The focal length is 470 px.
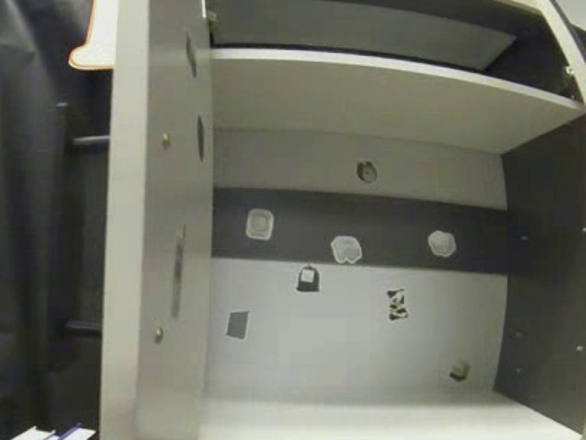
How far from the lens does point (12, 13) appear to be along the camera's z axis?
76.5 centimetres

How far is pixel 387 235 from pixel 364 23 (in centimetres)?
36.5

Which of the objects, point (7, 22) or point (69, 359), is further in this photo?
point (7, 22)

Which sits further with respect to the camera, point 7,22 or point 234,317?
point 7,22

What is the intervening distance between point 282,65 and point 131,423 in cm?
44.9

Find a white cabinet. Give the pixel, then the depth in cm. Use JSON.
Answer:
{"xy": [391, 220], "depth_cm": 70.7}

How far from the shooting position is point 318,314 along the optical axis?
2.204ft

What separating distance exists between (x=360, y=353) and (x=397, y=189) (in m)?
0.286

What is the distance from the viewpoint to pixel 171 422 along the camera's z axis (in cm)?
21.5

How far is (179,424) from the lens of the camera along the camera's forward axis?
0.808 feet

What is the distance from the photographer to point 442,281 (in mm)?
702

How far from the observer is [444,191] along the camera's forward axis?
727mm

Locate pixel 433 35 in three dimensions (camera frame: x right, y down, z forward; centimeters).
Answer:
(25.3, -33.6, 66.1)

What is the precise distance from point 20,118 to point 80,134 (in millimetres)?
128

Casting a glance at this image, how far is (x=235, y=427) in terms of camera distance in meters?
0.426

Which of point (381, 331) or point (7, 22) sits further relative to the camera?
point (7, 22)

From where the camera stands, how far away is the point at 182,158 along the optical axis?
0.242 m

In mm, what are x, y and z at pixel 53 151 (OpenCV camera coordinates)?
(-410, -156, 732)
